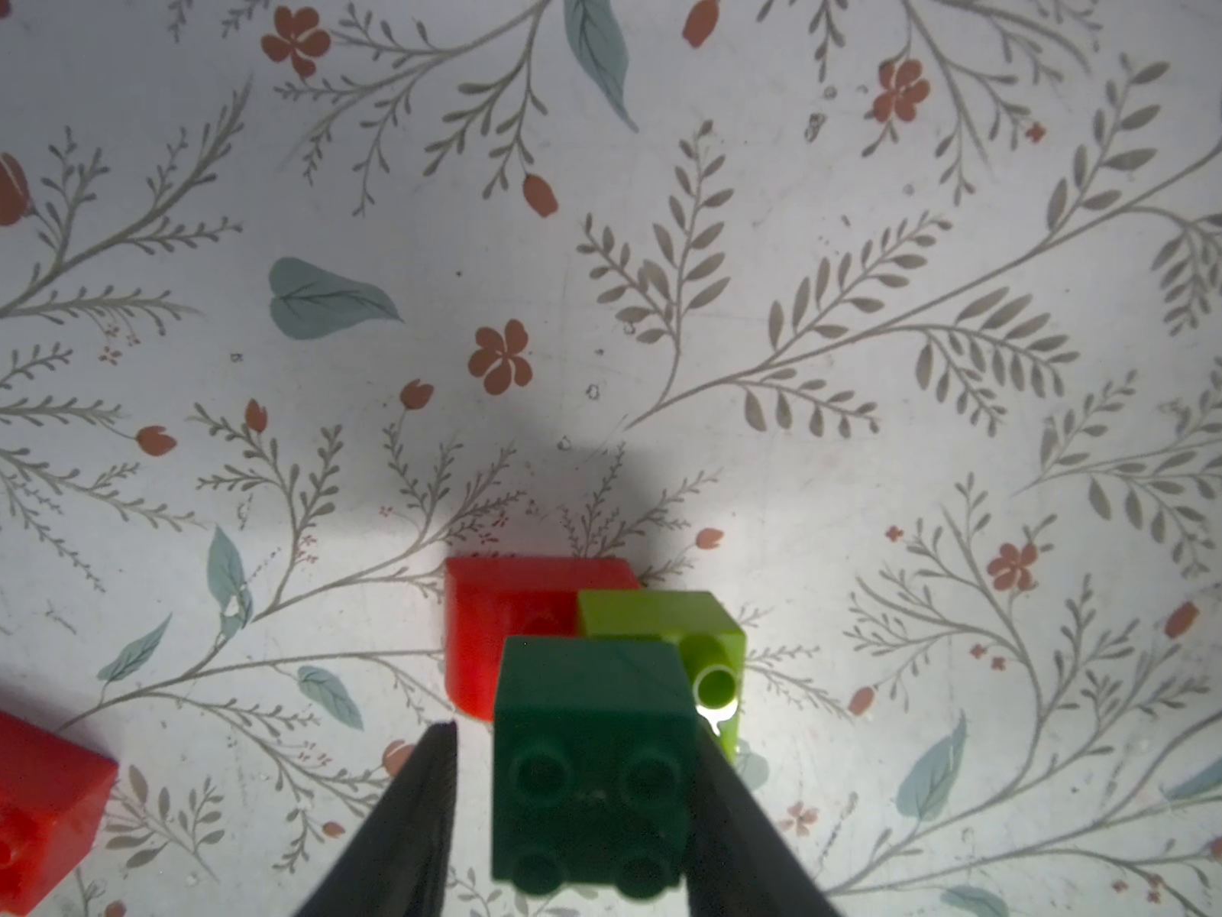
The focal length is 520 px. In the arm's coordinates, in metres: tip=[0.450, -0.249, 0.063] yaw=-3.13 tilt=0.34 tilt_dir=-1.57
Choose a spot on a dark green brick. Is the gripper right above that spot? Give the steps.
Dark green brick: at (590, 763)
Going straight down, the gripper lands at: (560, 748)
Error right in the picture ≈ 0.004 m
Error up in the picture ≈ 0.009 m, ignoring height (the point only appears below the landing spot because of the viewpoint)
Picture right, in the arm's axes = (cos(yaw), sin(yaw)) = (cos(-3.13), sin(-3.13)) = (-1.000, -0.012)
Picture up, in the arm's axes = (-sin(yaw), cos(yaw)) = (0.012, -1.000)
Move = error right * picture right + error up * picture up = 0.004 * (-1.000, -0.012) + 0.009 * (0.012, -1.000) = (-0.004, -0.009) m
Goal = tip + move = (0.450, -0.249) + (-0.004, -0.009) = (0.446, -0.258) m
Distance to move = sqrt((-0.004)^2 + (-0.009)^2) = 0.010 m
Lined up (within 0.02 m)? 0.010 < 0.02, so yes
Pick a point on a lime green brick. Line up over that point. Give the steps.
Lime green brick: at (654, 615)
Going straight down, the gripper lands at: (560, 748)
Error right in the picture ≈ 0.019 m
Error up in the picture ≈ 0.019 m
Picture right, in the arm's axes = (cos(yaw), sin(yaw)) = (cos(-3.13), sin(-3.13)) = (-1.000, -0.012)
Picture up, in the arm's axes = (-sin(yaw), cos(yaw)) = (0.012, -1.000)
Move = error right * picture right + error up * picture up = 0.019 * (-1.000, -0.012) + 0.019 * (0.012, -1.000) = (-0.019, -0.019) m
Goal = tip + move = (0.450, -0.249) + (-0.019, -0.019) = (0.431, -0.268) m
Distance to move = sqrt((-0.019)^2 + (-0.019)^2) = 0.027 m
Lined up already (within 0.02 m)? 0.027 >= 0.02, so no
